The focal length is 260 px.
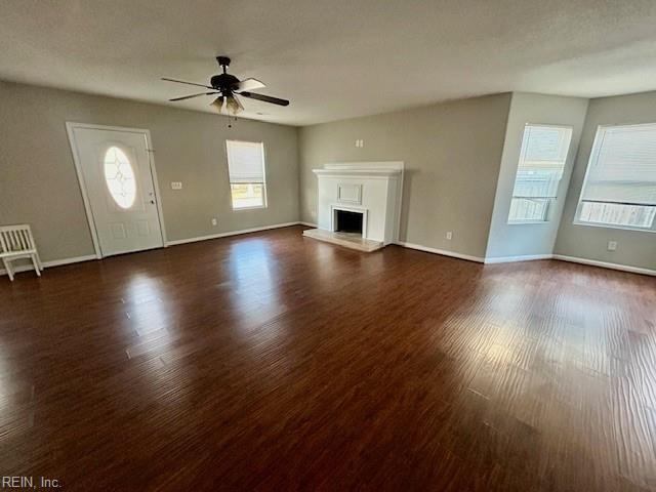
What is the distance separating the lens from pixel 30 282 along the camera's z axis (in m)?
3.37

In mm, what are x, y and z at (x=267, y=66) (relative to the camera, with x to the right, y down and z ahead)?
(-635, -1873, 2721)

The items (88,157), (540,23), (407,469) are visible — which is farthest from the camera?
(88,157)

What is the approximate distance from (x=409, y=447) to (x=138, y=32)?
11.2 feet

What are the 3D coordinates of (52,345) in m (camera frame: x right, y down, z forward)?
(-2.28, 0.83, 2.17)

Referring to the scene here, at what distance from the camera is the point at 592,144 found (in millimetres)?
3871

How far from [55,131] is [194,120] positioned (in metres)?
1.93

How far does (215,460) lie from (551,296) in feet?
12.2

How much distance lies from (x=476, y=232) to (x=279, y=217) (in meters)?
4.44

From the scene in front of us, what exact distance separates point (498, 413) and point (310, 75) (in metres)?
3.51

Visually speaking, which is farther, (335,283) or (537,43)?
(335,283)

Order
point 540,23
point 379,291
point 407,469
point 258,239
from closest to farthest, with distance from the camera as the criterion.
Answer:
point 407,469
point 540,23
point 379,291
point 258,239

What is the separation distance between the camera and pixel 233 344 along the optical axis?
7.16 ft

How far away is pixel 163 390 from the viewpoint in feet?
5.66

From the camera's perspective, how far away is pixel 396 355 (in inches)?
81.6

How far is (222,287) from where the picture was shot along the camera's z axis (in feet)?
10.7

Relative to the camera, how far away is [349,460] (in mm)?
1308

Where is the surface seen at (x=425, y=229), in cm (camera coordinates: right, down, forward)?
(177, -31, 471)

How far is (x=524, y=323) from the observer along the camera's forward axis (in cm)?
254

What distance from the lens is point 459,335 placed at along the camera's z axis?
2.33 meters

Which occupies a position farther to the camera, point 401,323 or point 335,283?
point 335,283

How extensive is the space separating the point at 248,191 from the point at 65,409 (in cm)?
494

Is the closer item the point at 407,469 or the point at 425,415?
the point at 407,469
